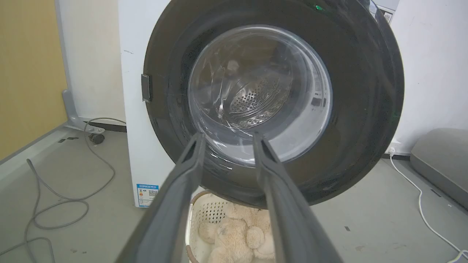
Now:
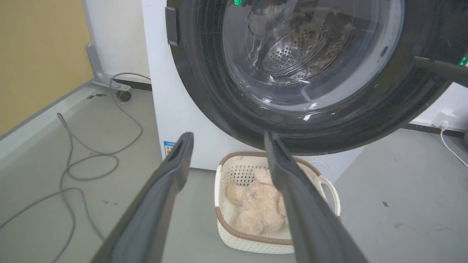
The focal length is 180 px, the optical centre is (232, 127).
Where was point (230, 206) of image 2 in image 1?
[203, 245]
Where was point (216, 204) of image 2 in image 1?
[187, 243]
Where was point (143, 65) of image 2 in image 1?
[117, 110]
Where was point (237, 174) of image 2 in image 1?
[208, 211]
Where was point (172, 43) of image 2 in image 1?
[145, 100]
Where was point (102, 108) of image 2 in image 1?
[73, 151]
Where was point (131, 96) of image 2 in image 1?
[105, 138]
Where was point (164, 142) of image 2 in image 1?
[137, 185]
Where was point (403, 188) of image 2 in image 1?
[362, 212]
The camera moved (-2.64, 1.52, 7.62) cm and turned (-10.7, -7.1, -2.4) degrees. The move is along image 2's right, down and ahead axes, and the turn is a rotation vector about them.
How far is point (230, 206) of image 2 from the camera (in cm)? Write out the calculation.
In image 1: (203, 245)
Lens distortion: small
Corrected for the turn = (203, 245) rotated by (10.7, 7.1, 2.4) degrees = (224, 200)
Disparity in x = 224 − 230 = -6 px, too small to triangulate
Estimated depth ≈ 56.2 cm
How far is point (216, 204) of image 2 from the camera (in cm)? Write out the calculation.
In image 1: (187, 243)
Lens distortion: small
Corrected for the turn = (187, 243) rotated by (10.7, 7.1, 2.4) degrees = (210, 197)
Disparity in y = 197 − 204 = -7 px, too small to triangulate
Estimated depth ≈ 39.8 cm
